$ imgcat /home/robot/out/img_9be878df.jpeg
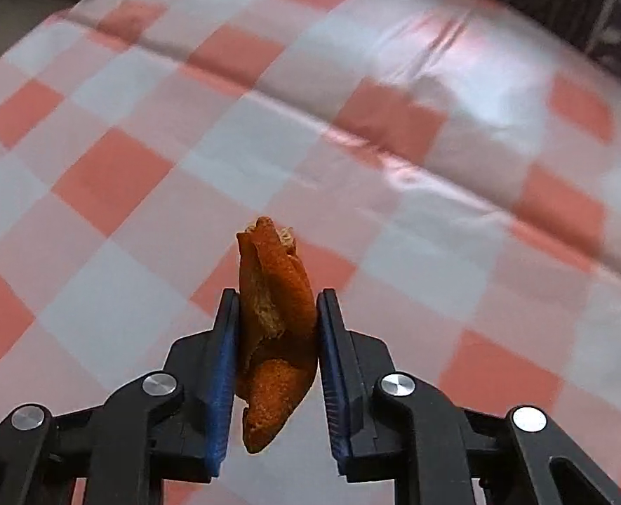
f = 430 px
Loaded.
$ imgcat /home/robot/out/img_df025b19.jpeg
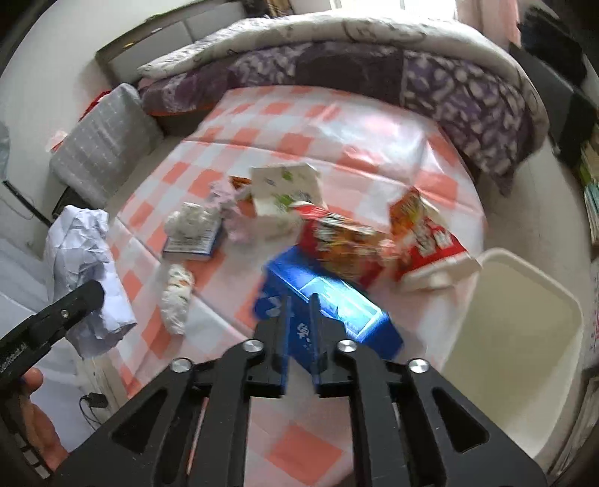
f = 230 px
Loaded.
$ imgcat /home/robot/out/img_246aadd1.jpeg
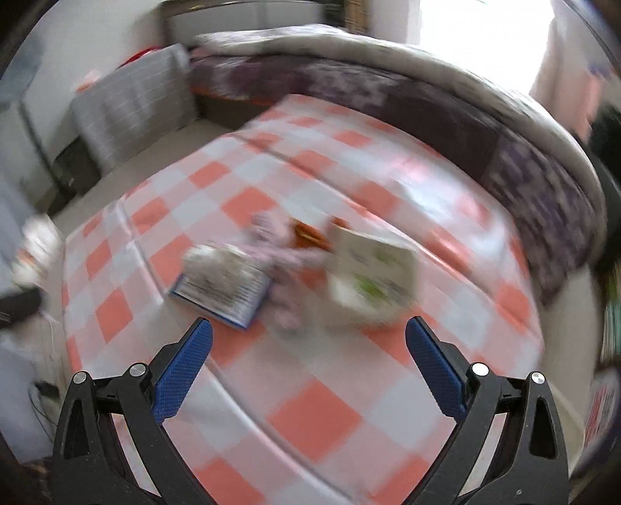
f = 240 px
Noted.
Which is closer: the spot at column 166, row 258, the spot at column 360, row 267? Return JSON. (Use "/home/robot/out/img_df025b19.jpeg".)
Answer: {"result": "spot at column 360, row 267"}
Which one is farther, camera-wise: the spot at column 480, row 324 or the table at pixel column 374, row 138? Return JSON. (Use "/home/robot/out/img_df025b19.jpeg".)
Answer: {"result": "table at pixel column 374, row 138"}
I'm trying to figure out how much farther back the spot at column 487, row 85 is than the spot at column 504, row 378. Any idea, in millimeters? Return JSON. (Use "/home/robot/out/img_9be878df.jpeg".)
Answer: {"result_mm": 83}
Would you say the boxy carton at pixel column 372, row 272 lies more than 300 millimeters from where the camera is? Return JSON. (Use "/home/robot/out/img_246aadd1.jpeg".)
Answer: {"result": false}
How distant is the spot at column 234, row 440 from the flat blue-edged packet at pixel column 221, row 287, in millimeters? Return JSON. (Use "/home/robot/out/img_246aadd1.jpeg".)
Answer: {"result_mm": 138}
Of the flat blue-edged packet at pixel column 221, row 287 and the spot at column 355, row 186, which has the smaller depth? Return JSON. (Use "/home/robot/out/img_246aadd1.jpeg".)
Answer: {"result": "flat blue-edged packet at pixel column 221, row 287"}
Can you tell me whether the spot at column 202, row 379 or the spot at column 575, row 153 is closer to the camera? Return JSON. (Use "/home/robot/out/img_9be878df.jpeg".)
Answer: {"result": "spot at column 202, row 379"}
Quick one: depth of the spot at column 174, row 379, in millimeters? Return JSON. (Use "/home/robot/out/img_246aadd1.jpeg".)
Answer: {"result_mm": 71}
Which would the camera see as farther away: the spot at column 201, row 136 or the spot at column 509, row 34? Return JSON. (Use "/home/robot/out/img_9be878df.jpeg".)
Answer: {"result": "spot at column 509, row 34"}
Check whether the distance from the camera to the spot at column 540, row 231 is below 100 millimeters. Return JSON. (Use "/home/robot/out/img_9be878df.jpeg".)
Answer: {"result": false}
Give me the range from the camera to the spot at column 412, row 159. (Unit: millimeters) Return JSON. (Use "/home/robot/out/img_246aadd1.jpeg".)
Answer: {"result_mm": 357}
